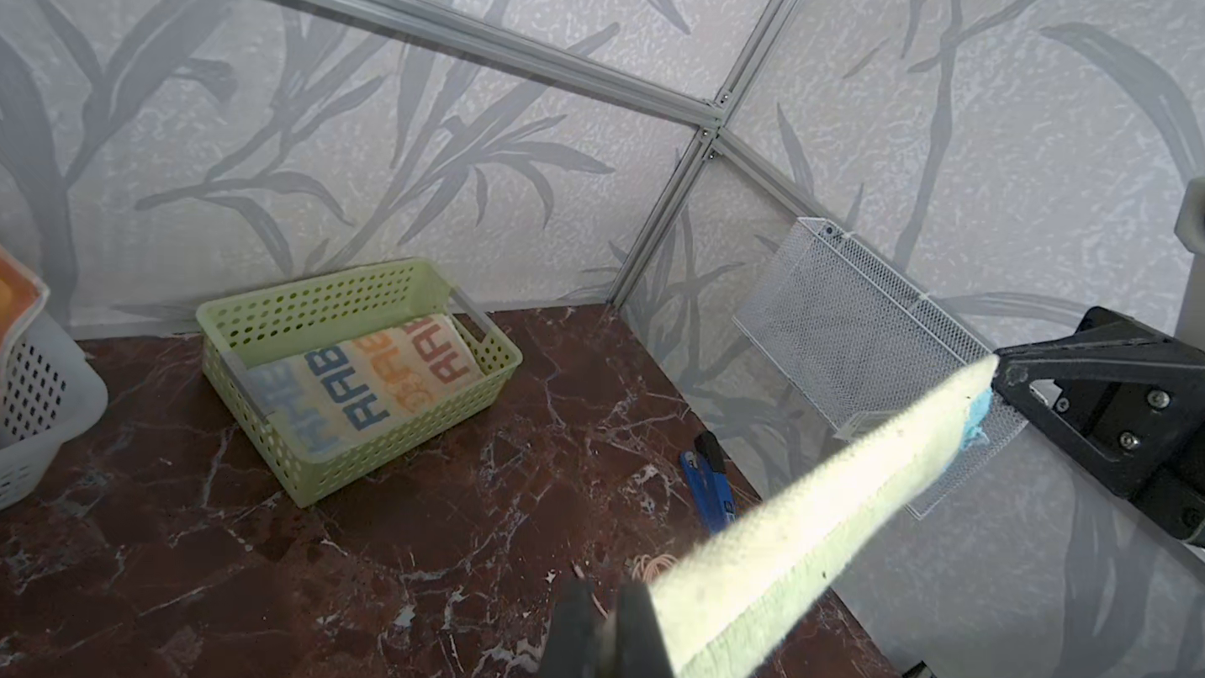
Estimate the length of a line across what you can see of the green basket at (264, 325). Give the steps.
True size: about 29.5 cm
Edges: (236, 416), (459, 291)
Size in pixels = sqrt((459 - 236)^2 + (416 - 291)^2) = 256 px
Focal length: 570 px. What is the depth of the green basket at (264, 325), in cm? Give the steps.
Distance = focal length * true size / size in pixels = 570 * 29.5 / 256 = 65.7 cm
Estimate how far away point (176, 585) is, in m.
0.457
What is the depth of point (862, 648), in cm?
75.0
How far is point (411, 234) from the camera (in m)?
0.782
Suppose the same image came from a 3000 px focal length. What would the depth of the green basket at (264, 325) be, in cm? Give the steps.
Distance = focal length * true size / size in pixels = 3000 * 29.5 / 256 = 345.7 cm
